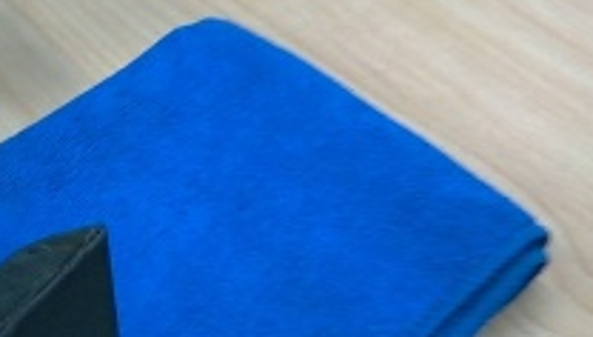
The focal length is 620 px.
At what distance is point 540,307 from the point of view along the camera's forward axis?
0.565ft

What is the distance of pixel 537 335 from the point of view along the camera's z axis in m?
0.166

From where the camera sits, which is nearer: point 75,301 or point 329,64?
point 75,301

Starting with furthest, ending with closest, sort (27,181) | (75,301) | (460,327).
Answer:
(27,181) → (460,327) → (75,301)

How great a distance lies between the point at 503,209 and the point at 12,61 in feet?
0.712

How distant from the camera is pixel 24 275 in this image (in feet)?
0.256

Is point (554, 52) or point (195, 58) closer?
point (195, 58)

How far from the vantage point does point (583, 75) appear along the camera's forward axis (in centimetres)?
23.6

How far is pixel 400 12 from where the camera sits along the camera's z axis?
274 mm

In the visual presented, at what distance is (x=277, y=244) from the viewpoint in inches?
6.93

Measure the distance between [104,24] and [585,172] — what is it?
0.213m

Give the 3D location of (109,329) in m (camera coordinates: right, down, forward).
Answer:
(-0.026, 0.023, 0.089)

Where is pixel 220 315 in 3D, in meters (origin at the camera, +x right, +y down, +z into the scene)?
(-0.020, 0.039, 0.165)

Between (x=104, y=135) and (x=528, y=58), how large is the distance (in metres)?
0.163

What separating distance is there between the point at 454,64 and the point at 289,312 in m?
0.133

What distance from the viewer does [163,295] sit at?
172mm

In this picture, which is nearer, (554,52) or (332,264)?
(332,264)

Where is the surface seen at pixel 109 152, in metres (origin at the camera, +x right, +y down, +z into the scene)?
(-0.059, -0.005, 0.203)

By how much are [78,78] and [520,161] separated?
0.584 ft

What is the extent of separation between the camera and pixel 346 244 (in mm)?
171

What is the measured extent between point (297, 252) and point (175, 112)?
0.068 meters

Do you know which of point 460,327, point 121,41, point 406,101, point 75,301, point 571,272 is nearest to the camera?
point 75,301

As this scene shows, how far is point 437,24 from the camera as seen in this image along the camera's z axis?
0.265 metres
